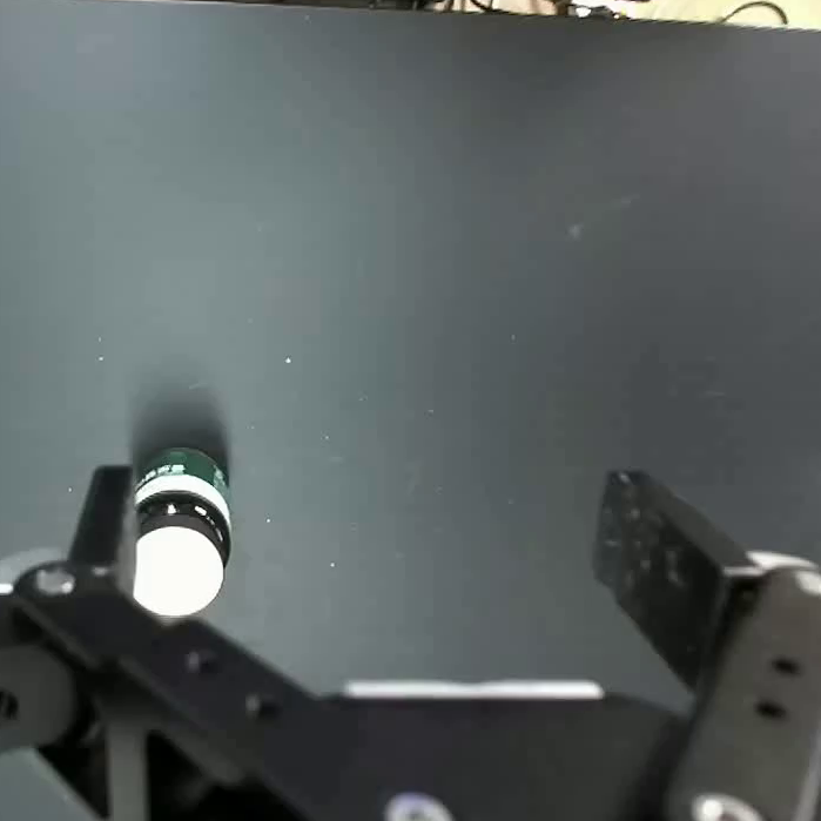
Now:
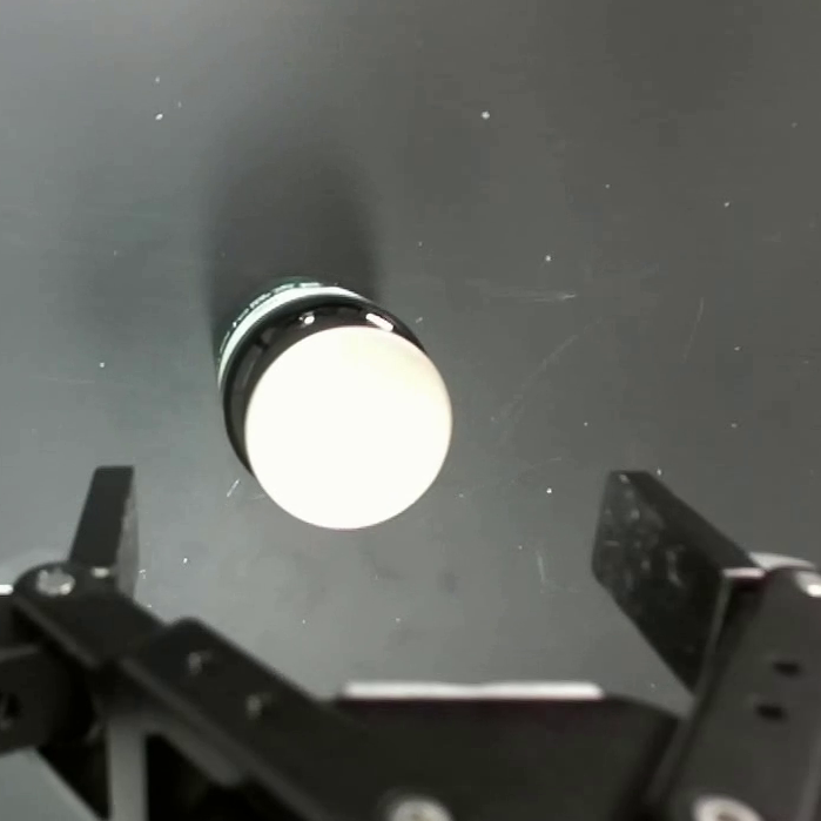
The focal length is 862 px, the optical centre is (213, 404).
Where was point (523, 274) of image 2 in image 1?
[312, 445]
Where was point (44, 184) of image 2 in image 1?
[35, 394]
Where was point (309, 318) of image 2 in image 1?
[170, 509]
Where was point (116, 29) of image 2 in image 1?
[75, 313]
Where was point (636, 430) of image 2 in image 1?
[381, 531]
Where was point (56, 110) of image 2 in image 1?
[42, 355]
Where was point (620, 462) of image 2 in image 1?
[373, 548]
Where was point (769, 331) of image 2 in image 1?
[459, 479]
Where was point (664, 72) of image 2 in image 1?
[390, 339]
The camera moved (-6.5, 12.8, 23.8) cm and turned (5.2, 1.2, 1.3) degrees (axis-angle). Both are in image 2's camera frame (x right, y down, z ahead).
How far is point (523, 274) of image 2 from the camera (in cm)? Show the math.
Match in image 1: (312, 445)
Lens distortion: small
Without the rotation = (312, 445) rotated by (-5.2, -1.2, -1.3) degrees = (296, 522)
Parallax in y = 522 - 274 = 248 px
Pixels from centre = 522 - 404 = 118 px
Depth = (focal length · move down - pixels from centre · move ahead) / parallax = (862 · 12.8 - 118 · 23.8) / 248 = (11033.6 - 2808.4) / 248 = 8225.2 / 248 = 33.2 cm
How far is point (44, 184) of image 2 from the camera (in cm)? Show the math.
Match in image 1: (35, 394)
Lens distortion: small
Without the rotation = (35, 394) rotated by (-5.2, -1.2, -1.3) degrees = (16, 477)
Parallax in y = 477 - 184 = 293 px
Pixels from centre = 477 - 404 = 73 px
Depth = (focal length · move down - pixels from centre · move ahead) / parallax = (862 · 12.8 - 73 · 23.8) / 293 = (11033.6 - 1737.4) / 293 = 9296.2 / 293 = 31.7 cm
